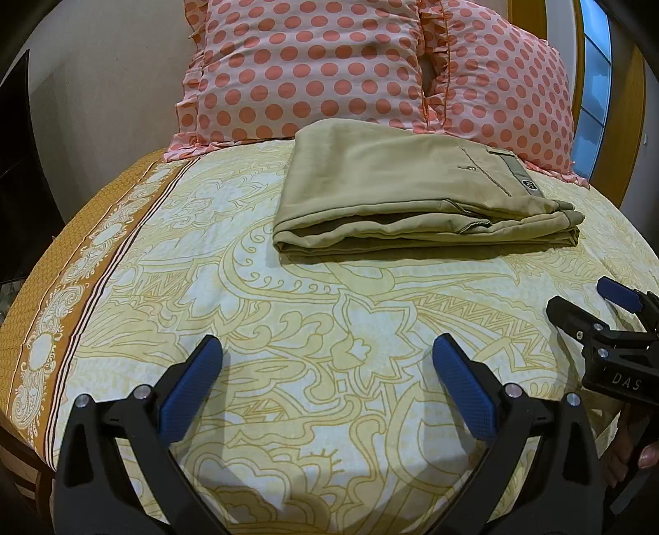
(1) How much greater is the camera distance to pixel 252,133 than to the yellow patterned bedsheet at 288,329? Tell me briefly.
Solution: 0.240 m, approximately.
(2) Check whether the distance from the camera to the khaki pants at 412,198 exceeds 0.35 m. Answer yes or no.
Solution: no
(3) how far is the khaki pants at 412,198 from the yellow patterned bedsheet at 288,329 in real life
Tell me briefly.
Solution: ~0.112 m
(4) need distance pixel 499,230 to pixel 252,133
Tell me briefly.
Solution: Straight line: 0.386 m.
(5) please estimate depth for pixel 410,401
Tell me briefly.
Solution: 0.096 m, roughly.
